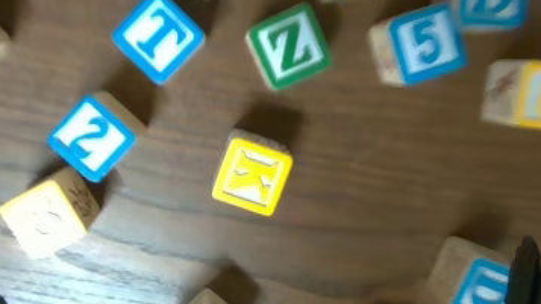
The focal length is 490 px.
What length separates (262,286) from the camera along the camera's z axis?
0.900 feet

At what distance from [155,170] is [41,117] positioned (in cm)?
6.4

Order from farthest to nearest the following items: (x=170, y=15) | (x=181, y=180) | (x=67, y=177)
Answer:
(x=181, y=180), (x=67, y=177), (x=170, y=15)

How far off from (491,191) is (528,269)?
0.203 m

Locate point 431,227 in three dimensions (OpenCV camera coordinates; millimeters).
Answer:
(89, 42, 278)

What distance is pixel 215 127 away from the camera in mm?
255

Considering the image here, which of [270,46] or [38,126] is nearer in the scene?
[270,46]

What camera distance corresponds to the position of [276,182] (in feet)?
0.757

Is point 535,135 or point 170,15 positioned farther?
point 535,135

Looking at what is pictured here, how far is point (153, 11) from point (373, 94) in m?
0.120

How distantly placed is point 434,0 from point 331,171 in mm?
102

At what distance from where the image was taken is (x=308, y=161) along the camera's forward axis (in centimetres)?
26.3

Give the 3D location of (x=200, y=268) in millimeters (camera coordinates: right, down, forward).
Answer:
(-38, 64, 269)

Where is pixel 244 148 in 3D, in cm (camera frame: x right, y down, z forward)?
(-1.2, -0.1, 22.6)

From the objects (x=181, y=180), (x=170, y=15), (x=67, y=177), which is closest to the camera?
(x=170, y=15)

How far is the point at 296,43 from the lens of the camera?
0.722ft

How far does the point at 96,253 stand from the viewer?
0.857 ft

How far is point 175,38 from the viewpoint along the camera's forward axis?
21.3 centimetres

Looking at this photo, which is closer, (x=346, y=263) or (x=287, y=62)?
(x=287, y=62)

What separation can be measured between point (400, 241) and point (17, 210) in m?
0.198

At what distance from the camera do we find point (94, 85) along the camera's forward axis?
245 mm

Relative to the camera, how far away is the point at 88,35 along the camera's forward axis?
0.786 feet

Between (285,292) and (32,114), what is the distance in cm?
16.5
